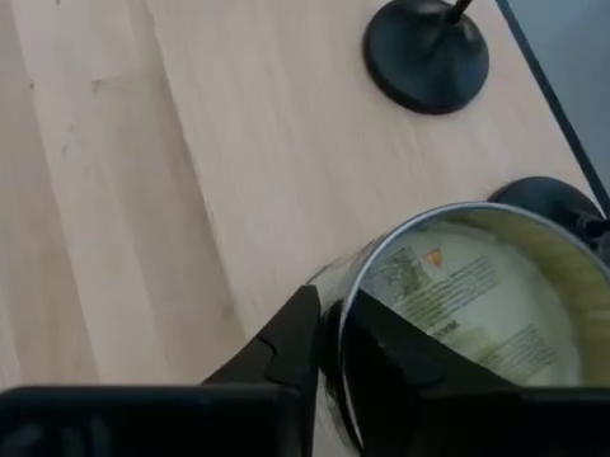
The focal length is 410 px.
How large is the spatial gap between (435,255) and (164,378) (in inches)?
9.63

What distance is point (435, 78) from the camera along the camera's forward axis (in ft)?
0.677

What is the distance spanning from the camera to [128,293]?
0.298m

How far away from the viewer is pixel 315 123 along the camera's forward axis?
7.84 inches

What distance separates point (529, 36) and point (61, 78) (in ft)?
5.775

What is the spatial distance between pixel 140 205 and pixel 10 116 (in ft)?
0.415

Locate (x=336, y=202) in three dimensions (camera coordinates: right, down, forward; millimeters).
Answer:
(14, -12, 190)

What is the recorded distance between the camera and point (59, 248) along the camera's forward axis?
0.972 feet

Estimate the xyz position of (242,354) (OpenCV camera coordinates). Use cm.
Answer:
(-1.0, 2.1, 6.7)

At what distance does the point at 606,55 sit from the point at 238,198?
2012mm

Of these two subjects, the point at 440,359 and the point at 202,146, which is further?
the point at 202,146

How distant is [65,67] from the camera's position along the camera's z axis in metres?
0.333

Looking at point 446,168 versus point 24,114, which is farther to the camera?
point 24,114

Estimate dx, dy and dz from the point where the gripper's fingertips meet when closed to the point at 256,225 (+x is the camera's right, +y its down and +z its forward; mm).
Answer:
(-27, -21, 71)

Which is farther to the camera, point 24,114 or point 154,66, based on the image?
point 154,66

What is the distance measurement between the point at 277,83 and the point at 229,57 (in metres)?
0.027

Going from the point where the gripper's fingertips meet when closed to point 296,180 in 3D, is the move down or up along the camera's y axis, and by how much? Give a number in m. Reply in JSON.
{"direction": "up", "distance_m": 0.041}

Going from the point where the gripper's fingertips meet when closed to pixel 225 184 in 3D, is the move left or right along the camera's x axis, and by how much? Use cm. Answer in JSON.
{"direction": "left", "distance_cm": 4.1}

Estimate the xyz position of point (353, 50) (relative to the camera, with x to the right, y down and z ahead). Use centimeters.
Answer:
(2.5, -9.3, 21.5)

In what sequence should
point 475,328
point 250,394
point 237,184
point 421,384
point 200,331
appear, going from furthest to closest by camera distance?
point 200,331
point 237,184
point 475,328
point 421,384
point 250,394

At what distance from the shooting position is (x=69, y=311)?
287 millimetres

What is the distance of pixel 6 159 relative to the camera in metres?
0.305

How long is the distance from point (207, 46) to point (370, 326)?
172 mm

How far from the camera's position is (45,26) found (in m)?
0.339

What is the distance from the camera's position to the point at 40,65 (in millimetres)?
330

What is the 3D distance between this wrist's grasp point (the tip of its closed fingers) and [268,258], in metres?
0.072

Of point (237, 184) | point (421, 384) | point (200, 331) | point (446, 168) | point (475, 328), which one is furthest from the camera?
point (200, 331)
